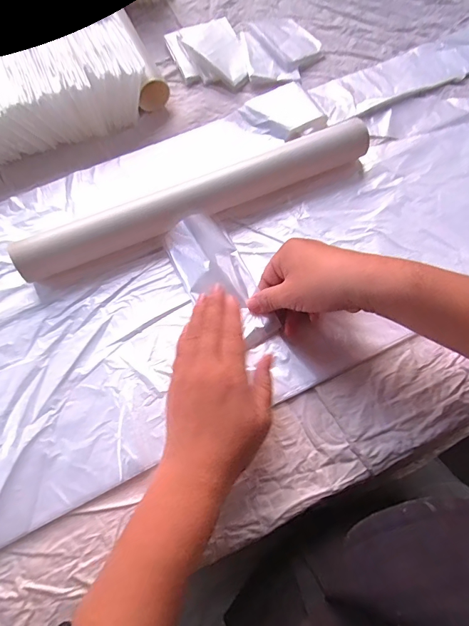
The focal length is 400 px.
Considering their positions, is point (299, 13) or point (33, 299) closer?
point (33, 299)

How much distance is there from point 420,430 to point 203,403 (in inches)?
7.52

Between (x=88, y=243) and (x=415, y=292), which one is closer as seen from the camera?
(x=415, y=292)

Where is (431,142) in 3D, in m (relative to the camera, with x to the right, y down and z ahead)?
(0.217, -0.187, 0.437)

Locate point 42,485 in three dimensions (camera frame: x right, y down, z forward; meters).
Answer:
(-0.150, 0.135, 0.311)

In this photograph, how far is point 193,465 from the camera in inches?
10.37

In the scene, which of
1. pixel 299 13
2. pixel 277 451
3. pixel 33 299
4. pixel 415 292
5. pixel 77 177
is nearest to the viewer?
pixel 415 292

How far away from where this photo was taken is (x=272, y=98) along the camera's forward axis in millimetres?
460

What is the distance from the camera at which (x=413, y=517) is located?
164 mm

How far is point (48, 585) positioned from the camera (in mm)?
293

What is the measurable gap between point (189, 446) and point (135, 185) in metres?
0.28

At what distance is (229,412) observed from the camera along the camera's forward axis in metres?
0.28

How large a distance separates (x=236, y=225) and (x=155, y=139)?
0.15m

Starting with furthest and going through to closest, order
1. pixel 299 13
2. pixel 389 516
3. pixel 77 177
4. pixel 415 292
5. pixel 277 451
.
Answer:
pixel 299 13 → pixel 77 177 → pixel 277 451 → pixel 415 292 → pixel 389 516

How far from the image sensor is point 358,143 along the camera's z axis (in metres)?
0.41

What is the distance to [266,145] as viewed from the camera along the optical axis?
435 millimetres

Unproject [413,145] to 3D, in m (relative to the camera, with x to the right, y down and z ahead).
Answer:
(0.197, -0.185, 0.437)

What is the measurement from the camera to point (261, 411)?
0.29 meters

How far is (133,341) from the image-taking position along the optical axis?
14.09 inches

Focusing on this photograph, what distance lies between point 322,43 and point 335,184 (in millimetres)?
222

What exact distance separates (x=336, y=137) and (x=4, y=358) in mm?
382

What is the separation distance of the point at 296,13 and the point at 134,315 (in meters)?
0.47

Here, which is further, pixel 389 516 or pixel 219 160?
pixel 219 160
